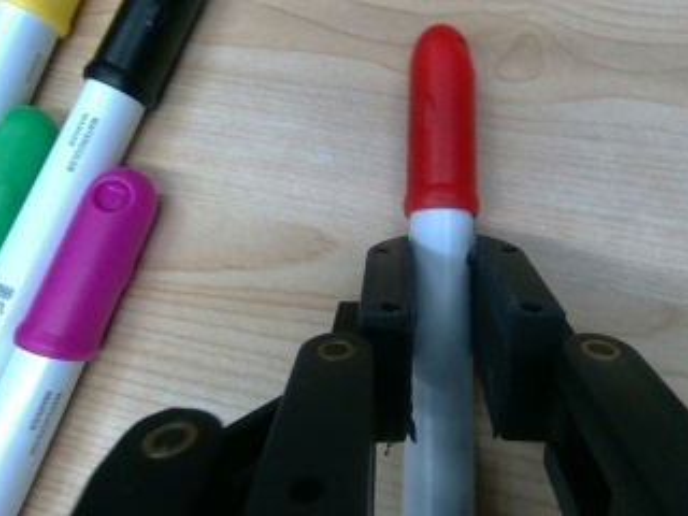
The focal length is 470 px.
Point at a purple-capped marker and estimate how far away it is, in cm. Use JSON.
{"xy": [65, 325], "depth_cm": 10.7}
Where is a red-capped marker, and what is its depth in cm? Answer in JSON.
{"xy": [441, 198], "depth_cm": 9.1}
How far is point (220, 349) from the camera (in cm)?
11.7
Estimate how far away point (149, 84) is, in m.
0.122
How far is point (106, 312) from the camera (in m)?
0.113
